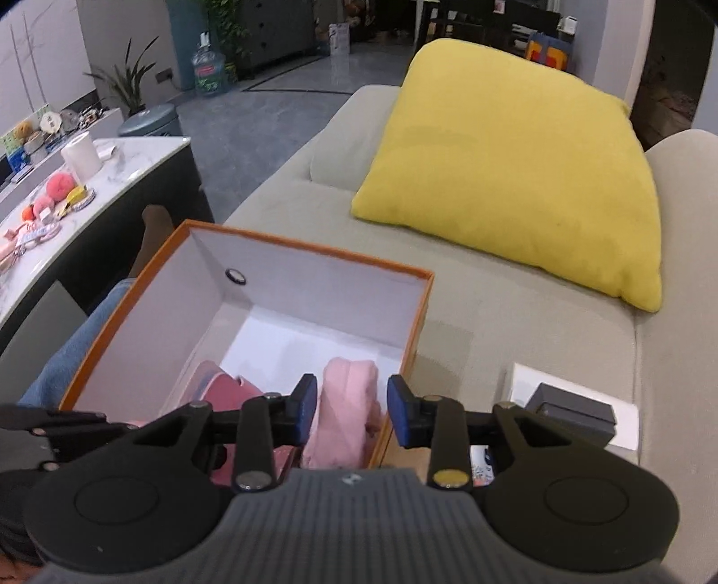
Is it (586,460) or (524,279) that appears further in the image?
(524,279)

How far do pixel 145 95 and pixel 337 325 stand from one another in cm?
302.0

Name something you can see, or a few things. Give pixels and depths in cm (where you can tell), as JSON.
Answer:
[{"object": "yellow cushion", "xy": [516, 171], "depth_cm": 32.6}, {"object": "marble table", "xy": [112, 171], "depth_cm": 60.5}, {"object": "white flat box", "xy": [624, 411], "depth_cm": 23.6}, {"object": "pink pouch", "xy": [346, 404]}, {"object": "dark grey case", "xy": [575, 411], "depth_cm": 19.2}]

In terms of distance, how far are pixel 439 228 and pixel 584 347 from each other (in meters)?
0.22

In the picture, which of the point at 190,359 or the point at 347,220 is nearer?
the point at 190,359

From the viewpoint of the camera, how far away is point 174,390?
283 millimetres

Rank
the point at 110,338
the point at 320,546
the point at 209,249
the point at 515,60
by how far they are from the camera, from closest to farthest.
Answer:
the point at 320,546
the point at 110,338
the point at 209,249
the point at 515,60

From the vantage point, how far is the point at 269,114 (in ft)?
5.68

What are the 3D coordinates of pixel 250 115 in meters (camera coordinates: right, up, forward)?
(-0.710, 1.238, 1.763)

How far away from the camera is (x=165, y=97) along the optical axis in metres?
2.14

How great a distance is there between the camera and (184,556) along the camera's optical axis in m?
0.04

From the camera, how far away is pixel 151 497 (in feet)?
0.15

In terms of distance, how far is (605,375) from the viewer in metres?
0.28

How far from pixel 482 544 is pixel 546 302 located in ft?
1.17

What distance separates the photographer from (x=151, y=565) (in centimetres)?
3.3

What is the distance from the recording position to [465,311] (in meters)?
0.34

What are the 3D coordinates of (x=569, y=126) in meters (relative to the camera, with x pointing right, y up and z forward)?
(0.261, 0.236, 0.319)

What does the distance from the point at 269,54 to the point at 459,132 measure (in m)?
3.34
